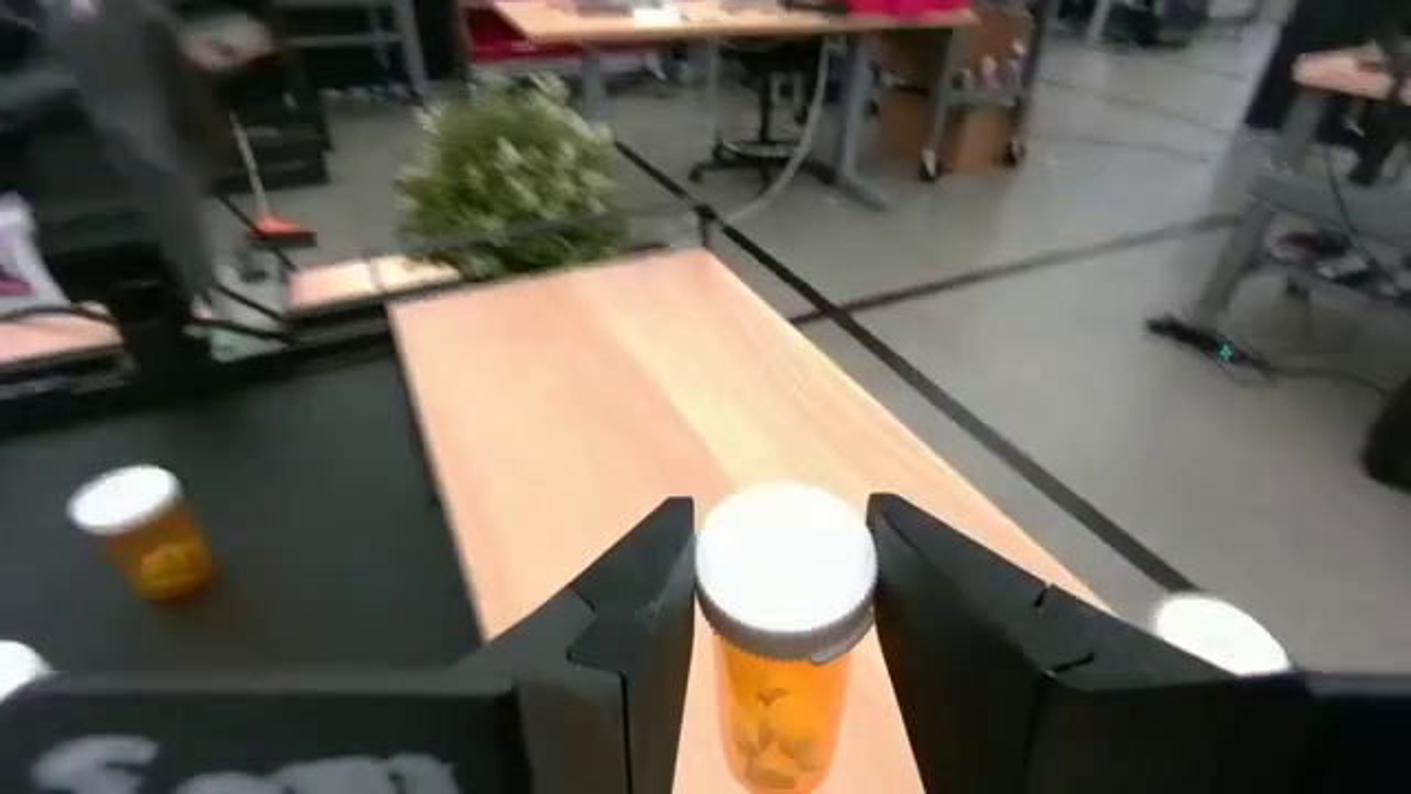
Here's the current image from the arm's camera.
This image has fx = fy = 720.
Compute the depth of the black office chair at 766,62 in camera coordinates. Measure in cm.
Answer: 300.1cm
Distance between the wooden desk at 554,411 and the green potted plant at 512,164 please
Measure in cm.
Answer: 23.9cm
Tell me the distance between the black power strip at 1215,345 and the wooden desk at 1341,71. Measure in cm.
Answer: 76.8cm
